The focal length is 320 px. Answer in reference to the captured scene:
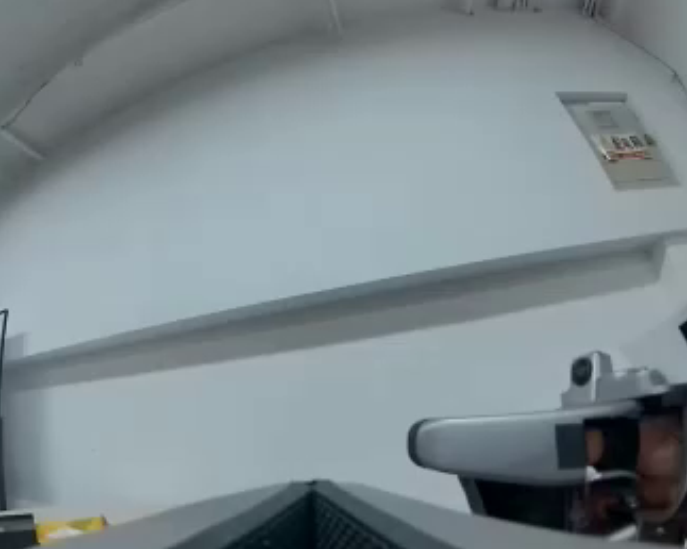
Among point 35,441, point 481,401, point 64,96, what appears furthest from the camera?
point 64,96

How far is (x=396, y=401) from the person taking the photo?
1.05 m

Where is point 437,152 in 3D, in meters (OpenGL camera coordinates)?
(0.379, 0.498, -1.283)

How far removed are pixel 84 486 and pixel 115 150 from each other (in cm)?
194.6

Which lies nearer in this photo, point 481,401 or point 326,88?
point 481,401

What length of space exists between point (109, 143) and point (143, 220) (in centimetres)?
87.1

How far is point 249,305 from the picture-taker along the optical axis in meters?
1.14

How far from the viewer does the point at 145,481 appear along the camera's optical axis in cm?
104.0

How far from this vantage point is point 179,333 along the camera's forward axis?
126.4 cm

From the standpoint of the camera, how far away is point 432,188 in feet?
4.00

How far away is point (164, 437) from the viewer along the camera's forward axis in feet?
3.64

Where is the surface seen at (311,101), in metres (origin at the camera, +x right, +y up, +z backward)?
(-0.140, 0.854, -1.512)

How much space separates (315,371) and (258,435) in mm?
331

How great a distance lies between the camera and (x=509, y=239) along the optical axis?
109.7cm

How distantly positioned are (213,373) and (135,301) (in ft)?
1.58

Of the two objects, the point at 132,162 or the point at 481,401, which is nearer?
the point at 481,401

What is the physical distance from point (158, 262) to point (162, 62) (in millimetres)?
1412

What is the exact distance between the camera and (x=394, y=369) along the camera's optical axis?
110.1 cm

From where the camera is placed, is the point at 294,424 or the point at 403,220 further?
the point at 403,220

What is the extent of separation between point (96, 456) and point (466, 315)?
1.77m

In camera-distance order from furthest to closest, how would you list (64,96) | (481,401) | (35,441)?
(64,96)
(35,441)
(481,401)

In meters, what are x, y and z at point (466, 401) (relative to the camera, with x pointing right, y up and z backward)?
(0.432, -0.420, -1.019)

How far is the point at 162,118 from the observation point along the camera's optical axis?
66.94 inches
